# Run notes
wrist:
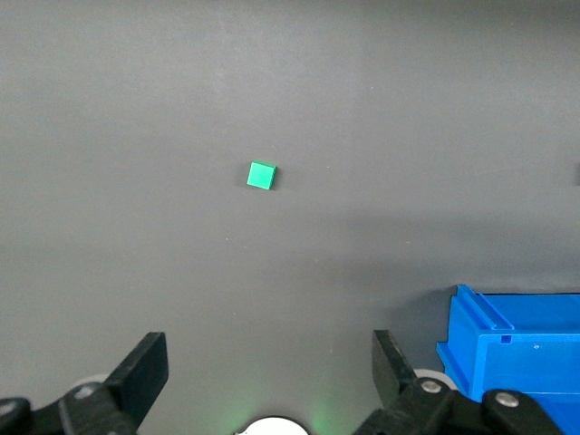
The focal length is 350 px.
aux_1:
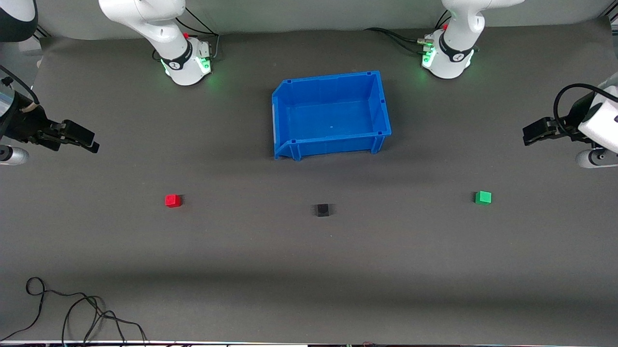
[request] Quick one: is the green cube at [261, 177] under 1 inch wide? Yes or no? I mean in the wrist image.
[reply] no
